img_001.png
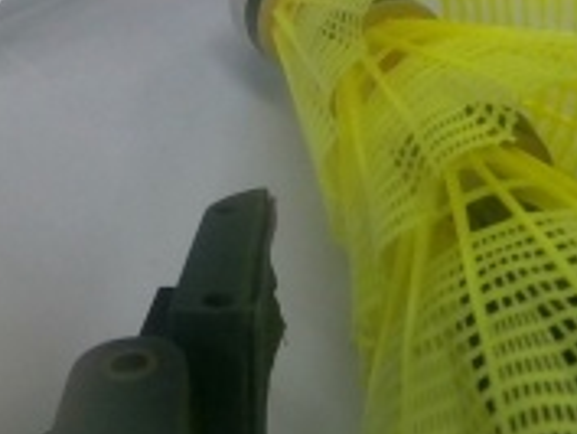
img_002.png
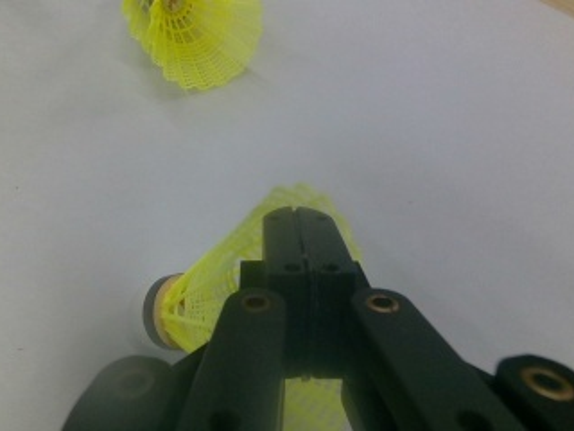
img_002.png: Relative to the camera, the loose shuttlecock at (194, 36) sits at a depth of 9.3 inches.
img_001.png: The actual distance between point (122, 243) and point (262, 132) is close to 1.6 inches.
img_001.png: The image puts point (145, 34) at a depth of 7.1 inches.
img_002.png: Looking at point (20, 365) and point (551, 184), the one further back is point (551, 184).
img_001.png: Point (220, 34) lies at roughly 7.0 inches from the camera.
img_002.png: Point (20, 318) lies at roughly 5.8 inches from the camera.
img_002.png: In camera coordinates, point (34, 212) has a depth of 6.8 inches.
